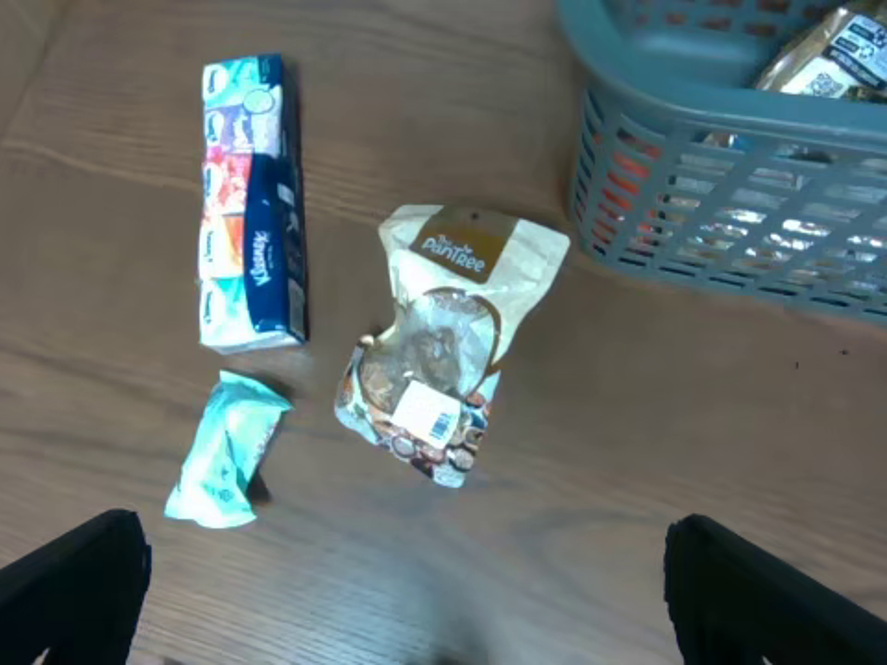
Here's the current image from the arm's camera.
(1) Sweeping a vertical line from the image's left edge toward its right, would it reach the snack pouch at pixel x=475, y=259 before the teal packet at pixel x=244, y=407?
Solution: no
(2) Is the snack pouch inside a full-height crop that spans from the image's left edge to the gripper?
Solution: no
